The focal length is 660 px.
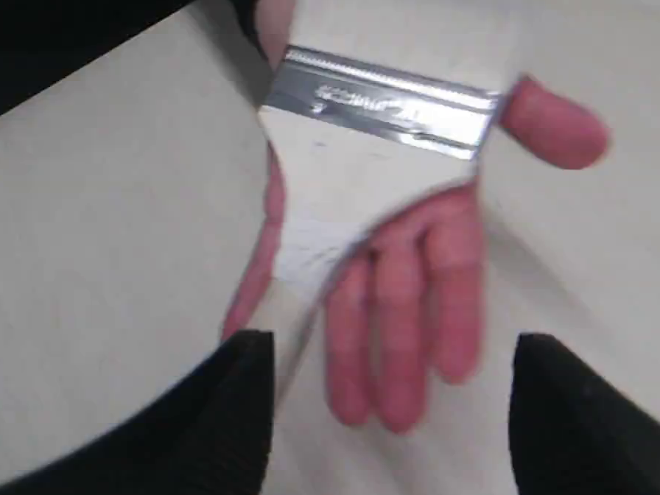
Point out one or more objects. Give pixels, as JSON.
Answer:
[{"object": "brush", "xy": [365, 163]}]

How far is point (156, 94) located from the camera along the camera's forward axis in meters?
0.487

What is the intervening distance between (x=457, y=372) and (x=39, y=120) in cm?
40.3

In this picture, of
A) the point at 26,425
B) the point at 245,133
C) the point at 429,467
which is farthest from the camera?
the point at 245,133

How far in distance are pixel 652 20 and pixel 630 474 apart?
431 millimetres

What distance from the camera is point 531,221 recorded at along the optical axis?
0.372m

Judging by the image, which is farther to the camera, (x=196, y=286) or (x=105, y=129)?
(x=105, y=129)

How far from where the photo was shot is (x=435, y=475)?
0.323m

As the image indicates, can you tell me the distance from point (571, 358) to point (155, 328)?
1.068 feet

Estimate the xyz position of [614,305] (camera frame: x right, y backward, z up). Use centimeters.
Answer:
(15.0, -33.9, -3.1)

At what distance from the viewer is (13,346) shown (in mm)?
412

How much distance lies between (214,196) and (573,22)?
0.266 meters

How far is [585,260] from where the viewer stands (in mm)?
354

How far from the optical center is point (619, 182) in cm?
37.1

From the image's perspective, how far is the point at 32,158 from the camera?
0.482 meters

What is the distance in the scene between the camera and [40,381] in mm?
397

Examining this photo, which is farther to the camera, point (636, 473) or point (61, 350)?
point (61, 350)

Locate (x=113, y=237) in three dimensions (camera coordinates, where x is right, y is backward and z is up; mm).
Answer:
(-138, -435, 7)
